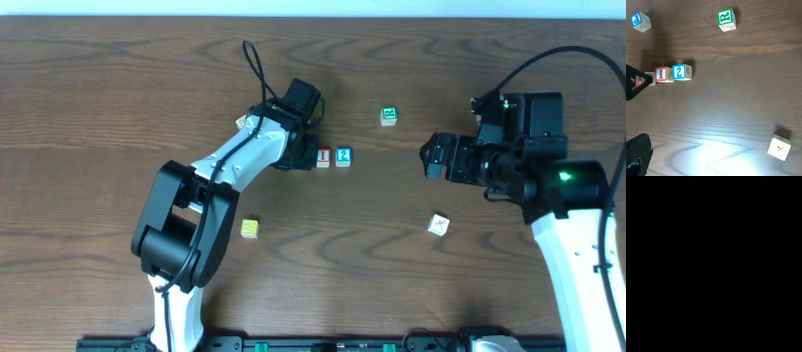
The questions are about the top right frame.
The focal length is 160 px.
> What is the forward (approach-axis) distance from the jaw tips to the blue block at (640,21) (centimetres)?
31.3
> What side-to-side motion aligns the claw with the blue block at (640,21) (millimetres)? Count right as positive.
-195
